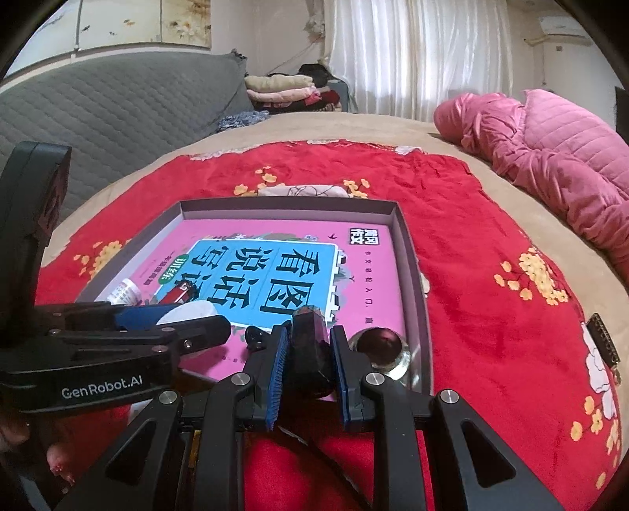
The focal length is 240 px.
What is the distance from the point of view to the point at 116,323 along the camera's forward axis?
4.89 inches

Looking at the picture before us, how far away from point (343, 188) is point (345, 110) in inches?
94.93

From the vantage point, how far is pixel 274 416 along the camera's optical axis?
0.221 ft

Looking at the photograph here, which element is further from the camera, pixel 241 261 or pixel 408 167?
pixel 408 167

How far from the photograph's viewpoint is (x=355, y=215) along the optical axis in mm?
277

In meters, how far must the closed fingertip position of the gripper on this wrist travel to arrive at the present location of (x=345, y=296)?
0.070

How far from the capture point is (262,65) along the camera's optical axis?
1.756 m

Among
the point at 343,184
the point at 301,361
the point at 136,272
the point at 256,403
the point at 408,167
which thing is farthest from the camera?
the point at 408,167

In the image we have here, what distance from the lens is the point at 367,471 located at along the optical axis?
3.79 inches

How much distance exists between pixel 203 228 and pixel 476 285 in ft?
1.061

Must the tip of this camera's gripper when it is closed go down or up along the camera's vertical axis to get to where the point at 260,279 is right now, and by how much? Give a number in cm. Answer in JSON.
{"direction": "up", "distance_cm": 2.7}

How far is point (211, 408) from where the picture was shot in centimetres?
5.8

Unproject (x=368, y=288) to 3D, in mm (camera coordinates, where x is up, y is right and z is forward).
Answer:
(-16, 48, 197)

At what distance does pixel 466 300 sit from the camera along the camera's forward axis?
7.12 inches

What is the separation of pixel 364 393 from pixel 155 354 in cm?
7.5

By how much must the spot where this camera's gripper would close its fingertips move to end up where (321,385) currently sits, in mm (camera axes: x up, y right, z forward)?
(-10, 3, -40)

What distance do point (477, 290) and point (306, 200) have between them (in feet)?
0.697

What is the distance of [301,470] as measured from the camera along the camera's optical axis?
100mm

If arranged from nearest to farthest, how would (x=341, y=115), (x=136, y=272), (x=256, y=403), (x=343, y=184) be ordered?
(x=256, y=403), (x=136, y=272), (x=343, y=184), (x=341, y=115)

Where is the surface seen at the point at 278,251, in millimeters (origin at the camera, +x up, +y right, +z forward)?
(18, -32, 244)

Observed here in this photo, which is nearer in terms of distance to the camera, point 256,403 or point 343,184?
point 256,403

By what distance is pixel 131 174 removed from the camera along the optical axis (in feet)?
2.136

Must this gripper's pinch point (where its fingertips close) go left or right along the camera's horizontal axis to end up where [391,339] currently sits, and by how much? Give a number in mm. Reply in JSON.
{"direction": "right", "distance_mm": 41}

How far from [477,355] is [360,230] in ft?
0.584

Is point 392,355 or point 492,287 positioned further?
point 492,287

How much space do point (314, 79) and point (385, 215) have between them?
2.277 meters

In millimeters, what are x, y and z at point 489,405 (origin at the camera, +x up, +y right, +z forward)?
(-91, 121, 111)
